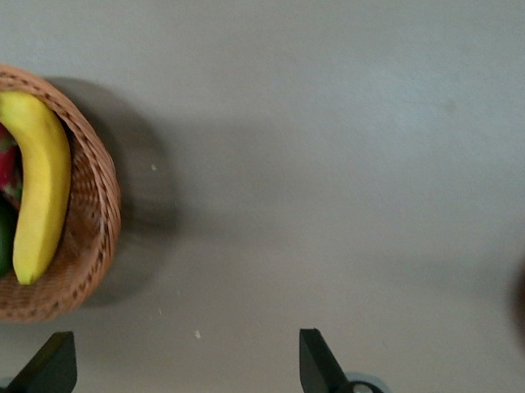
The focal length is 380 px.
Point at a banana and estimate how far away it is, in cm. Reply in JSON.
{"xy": [36, 129], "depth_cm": 31.6}
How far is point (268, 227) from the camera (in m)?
0.37
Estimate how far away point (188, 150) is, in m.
0.37
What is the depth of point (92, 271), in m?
0.34
